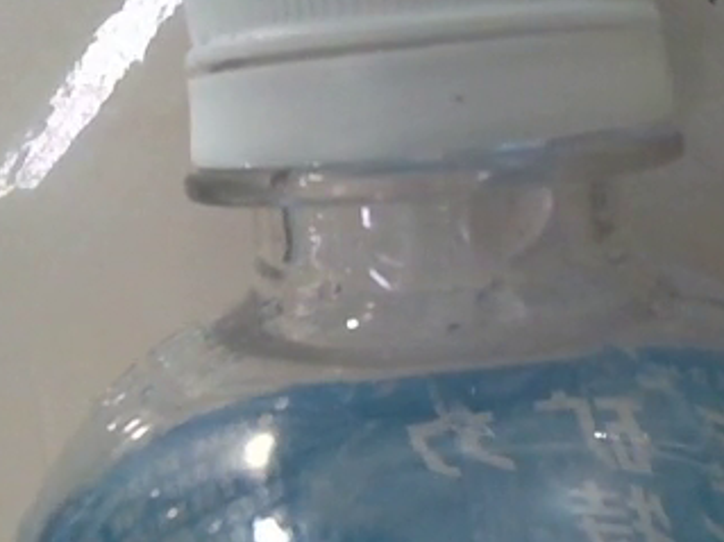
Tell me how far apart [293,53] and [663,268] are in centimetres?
5.1

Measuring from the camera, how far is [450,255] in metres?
0.09

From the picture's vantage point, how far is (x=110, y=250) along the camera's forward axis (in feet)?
0.41

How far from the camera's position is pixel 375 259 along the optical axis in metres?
0.09

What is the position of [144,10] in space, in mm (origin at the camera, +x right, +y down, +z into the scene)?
(-27, -32, 113)

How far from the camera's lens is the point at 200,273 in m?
0.12

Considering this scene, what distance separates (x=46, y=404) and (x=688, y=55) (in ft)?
0.32

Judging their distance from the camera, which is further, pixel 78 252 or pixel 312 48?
pixel 78 252

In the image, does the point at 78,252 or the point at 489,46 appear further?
the point at 78,252

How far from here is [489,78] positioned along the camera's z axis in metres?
0.08

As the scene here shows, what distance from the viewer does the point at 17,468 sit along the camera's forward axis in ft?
0.45

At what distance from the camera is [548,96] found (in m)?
0.08

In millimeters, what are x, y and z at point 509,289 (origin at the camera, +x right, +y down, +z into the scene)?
(14, 2, 86)

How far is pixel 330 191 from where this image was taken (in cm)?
8.4

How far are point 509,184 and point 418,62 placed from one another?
0.01 m

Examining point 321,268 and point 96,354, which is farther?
point 96,354

